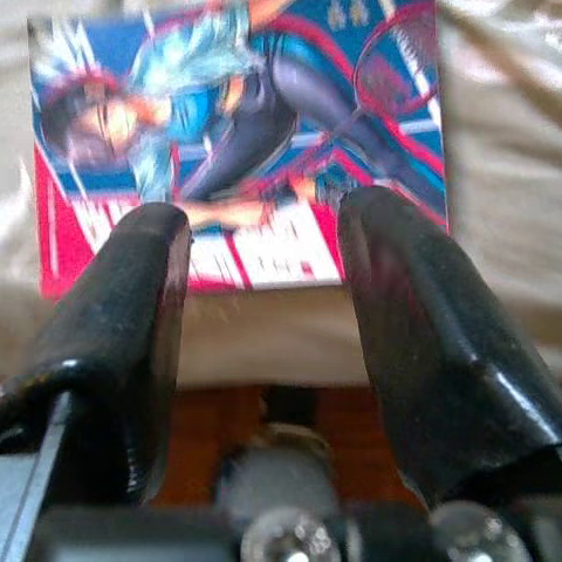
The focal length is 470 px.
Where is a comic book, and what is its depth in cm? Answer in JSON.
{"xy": [244, 114], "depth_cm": 24.4}
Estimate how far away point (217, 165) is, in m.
0.247
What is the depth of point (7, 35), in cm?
27.0
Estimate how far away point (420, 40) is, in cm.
23.1
